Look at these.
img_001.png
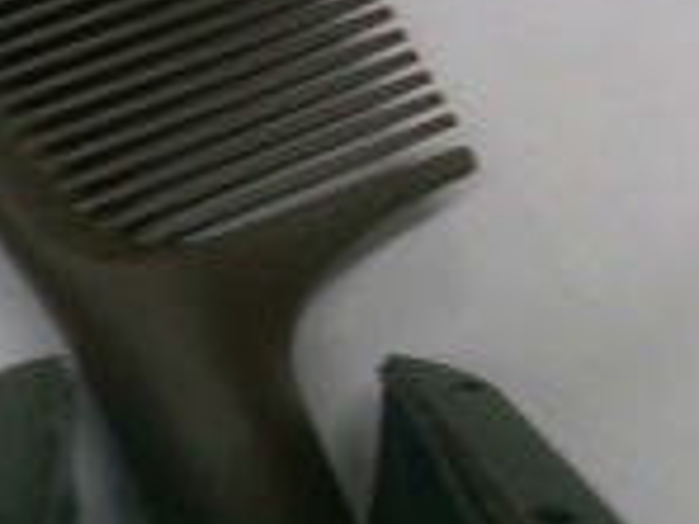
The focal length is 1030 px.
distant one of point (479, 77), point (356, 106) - Point (479, 77).
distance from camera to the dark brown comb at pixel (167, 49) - 9.5 centimetres.
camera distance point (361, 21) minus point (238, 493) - 3.6 centimetres.
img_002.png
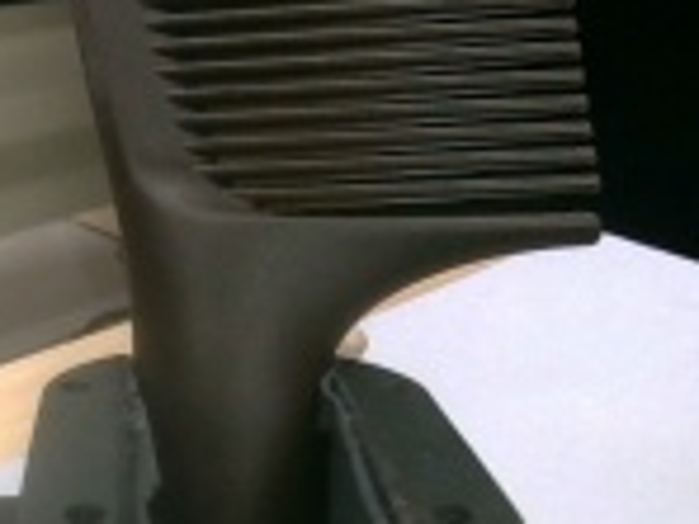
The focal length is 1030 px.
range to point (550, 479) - 40.5 centimetres.
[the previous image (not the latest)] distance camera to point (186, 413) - 8.3 centimetres.
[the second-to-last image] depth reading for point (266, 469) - 8.3 centimetres.
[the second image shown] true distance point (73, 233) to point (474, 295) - 189.8 centimetres.
